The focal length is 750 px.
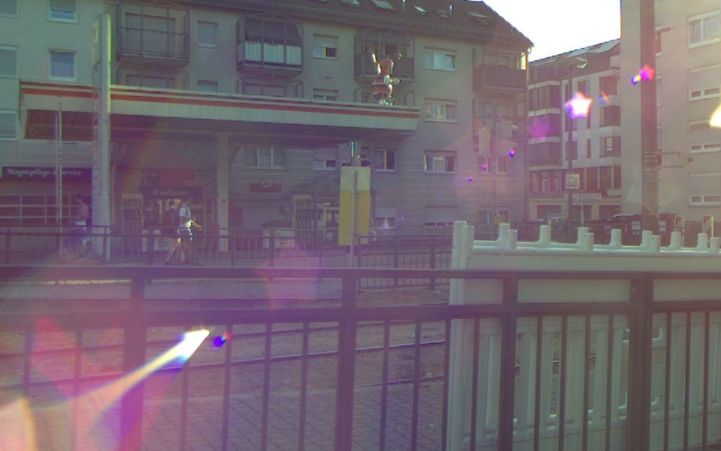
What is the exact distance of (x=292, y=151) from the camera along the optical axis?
40.4 meters

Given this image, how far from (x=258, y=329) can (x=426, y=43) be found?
36986 millimetres

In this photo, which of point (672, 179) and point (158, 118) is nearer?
point (158, 118)

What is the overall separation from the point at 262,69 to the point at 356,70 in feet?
16.6

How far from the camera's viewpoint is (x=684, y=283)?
3.44 meters

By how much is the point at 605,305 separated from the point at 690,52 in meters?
40.0

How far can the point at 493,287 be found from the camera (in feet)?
9.59

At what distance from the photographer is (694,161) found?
126 ft

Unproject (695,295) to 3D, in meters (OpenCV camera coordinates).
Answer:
(1.59, 0.32, 3.43)

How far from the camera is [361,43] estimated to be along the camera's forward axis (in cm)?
4250

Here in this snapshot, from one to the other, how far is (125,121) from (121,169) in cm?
867

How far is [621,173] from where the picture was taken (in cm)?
4308

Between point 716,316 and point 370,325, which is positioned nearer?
point 716,316

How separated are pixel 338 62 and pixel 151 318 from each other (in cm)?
3288

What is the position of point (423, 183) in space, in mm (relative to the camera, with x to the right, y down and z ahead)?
(3733, -2335, 43654)

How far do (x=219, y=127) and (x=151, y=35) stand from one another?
402 inches

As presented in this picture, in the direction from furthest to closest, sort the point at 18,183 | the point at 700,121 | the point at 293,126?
the point at 700,121
the point at 18,183
the point at 293,126

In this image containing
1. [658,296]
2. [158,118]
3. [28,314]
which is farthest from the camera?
[158,118]

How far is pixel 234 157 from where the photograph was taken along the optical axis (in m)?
39.2

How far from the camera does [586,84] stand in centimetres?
7583

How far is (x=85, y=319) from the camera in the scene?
9.79 metres

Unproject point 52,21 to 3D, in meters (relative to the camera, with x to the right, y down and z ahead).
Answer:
(-14.18, -9.06, 35.68)
